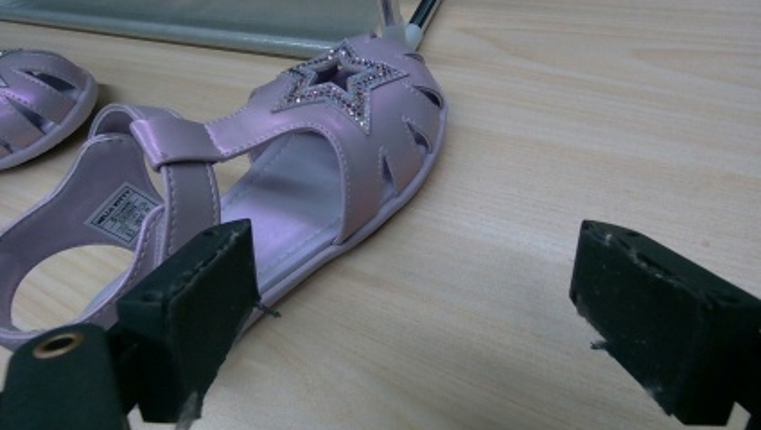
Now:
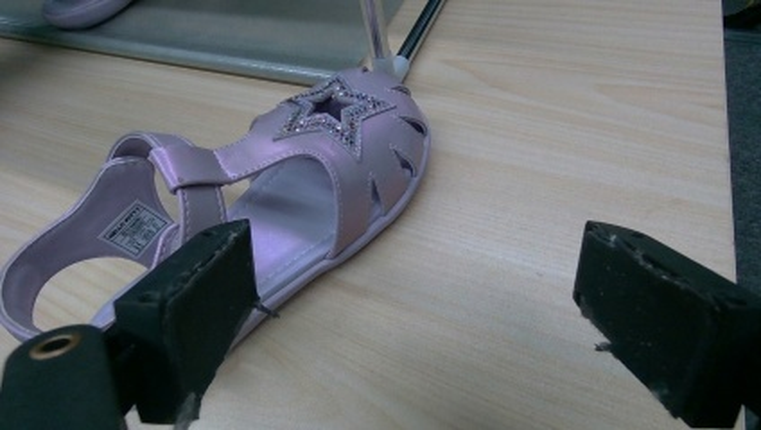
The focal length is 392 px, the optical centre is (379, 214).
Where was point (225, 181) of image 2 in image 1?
[217, 158]
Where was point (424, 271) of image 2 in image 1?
[441, 257]
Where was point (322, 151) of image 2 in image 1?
[326, 124]
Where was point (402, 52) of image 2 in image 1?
[415, 20]
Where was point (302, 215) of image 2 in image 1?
[307, 198]
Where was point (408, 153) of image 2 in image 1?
[422, 126]
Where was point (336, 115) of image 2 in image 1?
[342, 85]
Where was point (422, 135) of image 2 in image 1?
[438, 107]
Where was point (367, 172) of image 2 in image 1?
[377, 148]
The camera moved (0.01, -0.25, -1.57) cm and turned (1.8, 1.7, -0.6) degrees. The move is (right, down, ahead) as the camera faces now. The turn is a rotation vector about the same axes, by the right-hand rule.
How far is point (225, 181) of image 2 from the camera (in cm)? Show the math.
In image 1: (217, 158)
Lens distortion: small
Without the rotation = (217, 158) rotated by (-1.8, -1.7, 0.6) degrees = (204, 168)
Disparity in x = 204 − 225 = -21 px
Pixels from centre = 204 − 379 = -175 px
Depth = (focal length × move right − pixels from centre × move ahead) ÷ disparity = (392 × 0.01 − (-175) × (-1.57)) ÷ (-21) = (3.92 − 274.75) ÷ (-21) = -270.83 ÷ (-21) = 12.9 cm
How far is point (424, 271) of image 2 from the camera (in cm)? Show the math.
In image 1: (441, 257)
Lens distortion: small
Without the rotation = (441, 257) rotated by (-1.8, -1.7, 0.6) degrees = (429, 270)
Disparity in x = 429 − 424 = 5 px, too small to triangulate
Depth by eye ≈ 16.5 cm
